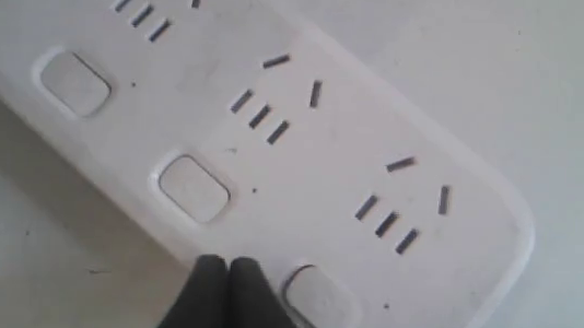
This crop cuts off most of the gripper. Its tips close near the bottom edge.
To center the gripper's aim on the power strip near (120, 53), which vertical direction in the camera picture?
Options: up | down
up

Should the TCP slide left or right to align with the power strip near (120, 53)?
Options: left | right
left

